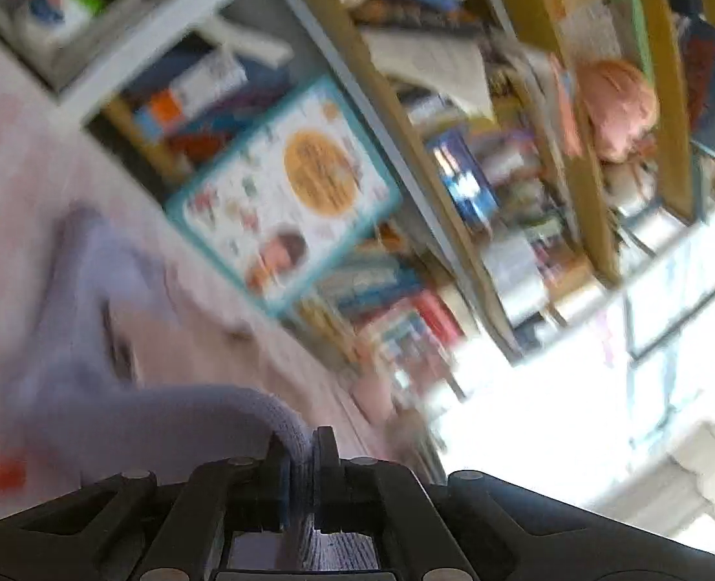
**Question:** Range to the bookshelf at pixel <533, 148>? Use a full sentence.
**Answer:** Relative to the camera, the bookshelf at pixel <533, 148> sits at a depth of 31.6 inches.

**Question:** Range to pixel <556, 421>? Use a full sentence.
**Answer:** Relative to the camera, pixel <556, 421> sits at a depth of 77.7 inches.

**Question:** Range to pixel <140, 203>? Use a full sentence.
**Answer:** Relative to the camera, pixel <140, 203> sits at a depth of 20.1 inches.

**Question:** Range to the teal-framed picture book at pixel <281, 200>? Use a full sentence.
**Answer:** Relative to the camera, the teal-framed picture book at pixel <281, 200> sits at a depth of 25.3 inches.

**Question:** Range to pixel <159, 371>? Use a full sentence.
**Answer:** Relative to the camera, pixel <159, 371> sits at a depth of 12.4 inches.

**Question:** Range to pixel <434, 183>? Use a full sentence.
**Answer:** Relative to the camera, pixel <434, 183> sits at a depth of 27.8 inches.

